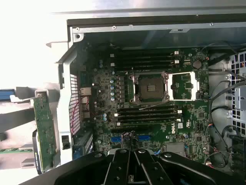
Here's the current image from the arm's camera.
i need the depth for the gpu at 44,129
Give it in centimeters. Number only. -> 31.4
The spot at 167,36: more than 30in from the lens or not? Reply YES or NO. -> NO
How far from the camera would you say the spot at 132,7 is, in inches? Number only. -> 14.4
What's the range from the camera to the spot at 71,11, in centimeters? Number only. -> 36.5
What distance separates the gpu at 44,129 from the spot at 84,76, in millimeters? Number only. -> 141
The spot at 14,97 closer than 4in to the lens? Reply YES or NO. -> NO
